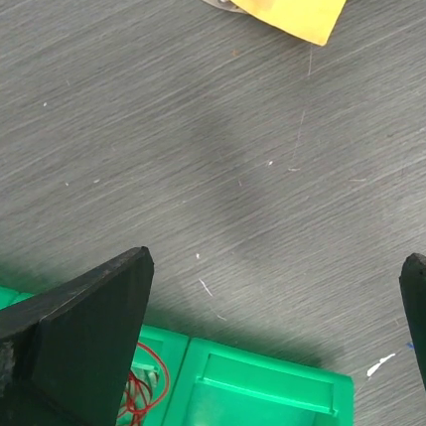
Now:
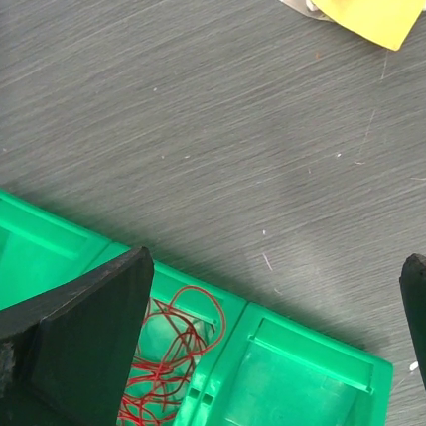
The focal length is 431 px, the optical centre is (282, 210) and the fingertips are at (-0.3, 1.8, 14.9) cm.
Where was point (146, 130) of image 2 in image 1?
[41, 154]
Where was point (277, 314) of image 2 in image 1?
[223, 345]
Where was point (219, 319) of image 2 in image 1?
[161, 368]
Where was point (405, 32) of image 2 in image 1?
[331, 24]
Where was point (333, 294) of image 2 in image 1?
[280, 312]
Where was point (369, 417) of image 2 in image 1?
out of view
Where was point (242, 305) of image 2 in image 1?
[185, 343]
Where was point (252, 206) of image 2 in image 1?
[181, 228]
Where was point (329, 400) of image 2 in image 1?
out of view
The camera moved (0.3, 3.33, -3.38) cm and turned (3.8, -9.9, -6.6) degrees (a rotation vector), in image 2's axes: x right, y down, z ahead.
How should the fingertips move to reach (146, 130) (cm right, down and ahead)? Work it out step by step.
Same point in image 1: (41, 154)
Lens distortion: small
Corrected for the turn = (41, 154) rotated by (-3.8, 9.9, 6.6) degrees = (138, 165)
Parallax in y = 165 - 130 = 35 px
Pixels from centre = 165 - 210 = -45 px
Depth = (focal length · move down - pixels from centre · move ahead) / parallax = (431 · 3.33 - (-45) · (-3.38)) / 35 = (1435.23 - 152.1) / 35 = 1283.13 / 35 = 36.7 cm
Right of the camera = (x - centre x) · depth / focal length = (146 - 282) · 36.7 / 431 = -11.6 cm
Down from the camera = (y - centre y) · depth / focal length = (130 - 210) · 36.7 / 431 = -6.8 cm
From the fingertips = (right, down, depth) - fingertips = (-11.6, -6.8, 36.7) - (-0.3, 1.8, 14.9) = (-11.3, -8.6, 21.8) cm
Is that point where the fingertips would close? no
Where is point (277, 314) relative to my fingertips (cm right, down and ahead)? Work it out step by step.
Same point in image 1: (223, 345)
Lens distortion: small
Corrected for the turn = (223, 345) rotated by (-3.8, 9.9, 6.6) degrees = (280, 372)
Parallax in y = 372 - 314 = 58 px
Pixels from centre = 372 - 210 = 162 px
Depth = (focal length · move down - pixels from centre · move ahead) / parallax = (431 · 3.33 - 162 · (-3.38)) / 58 = (1435.23 - (-547.56)) / 58 = 1982.79 / 58 = 34.2 cm
Right of the camera = (x - centre x) · depth / focal length = (277 - 282) · 34.2 / 431 = -0.4 cm
Down from the camera = (y - centre y) · depth / focal length = (314 - 210) · 34.2 / 431 = 8.3 cm
From the fingertips = (right, down, depth) - fingertips = (-0.4, 8.3, 34.2) - (-0.3, 1.8, 14.9) = (-0.1, 6.5, 19.3) cm
Is that point where the fingertips would close? no
